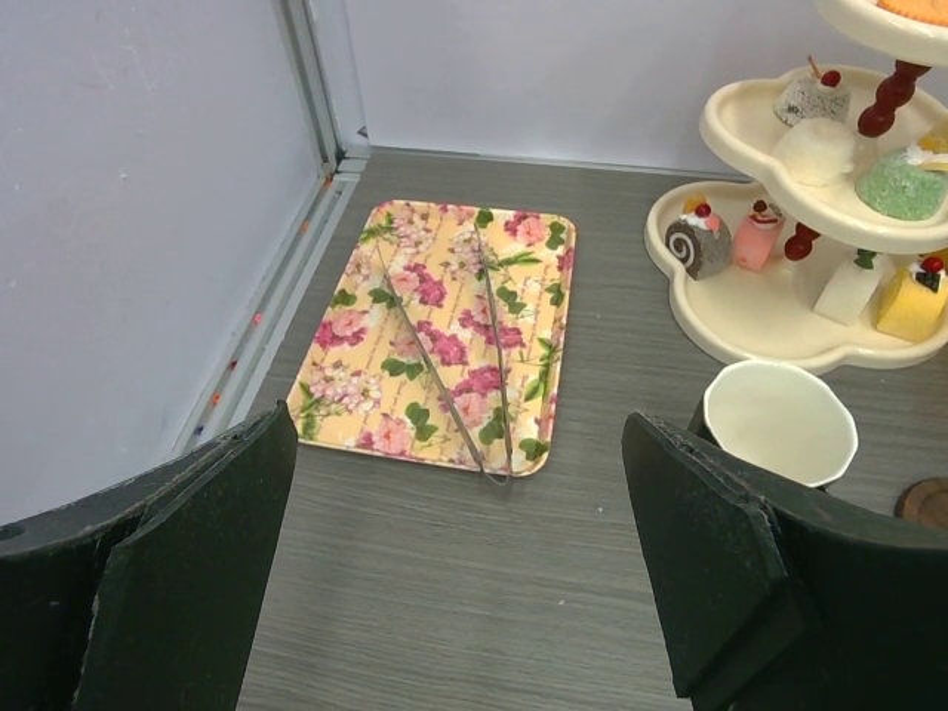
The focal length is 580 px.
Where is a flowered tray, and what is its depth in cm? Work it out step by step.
Position in the image: (363, 396)
Edge pixels: (323, 319), (562, 348)
Size in pixels = √((562 − 323)² + (348 − 319)²) = 241 px
Actual size ≈ 21.8 cm
Depth = focal length × actual size / size in pixels = 580 × 21.8 / 241 = 52.5 cm
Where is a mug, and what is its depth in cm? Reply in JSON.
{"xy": [768, 414], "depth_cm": 36.2}
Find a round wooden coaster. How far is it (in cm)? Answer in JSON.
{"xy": [923, 502], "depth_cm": 41.1}
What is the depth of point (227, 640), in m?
0.107
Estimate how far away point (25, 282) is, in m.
0.356
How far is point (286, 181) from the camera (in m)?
0.654
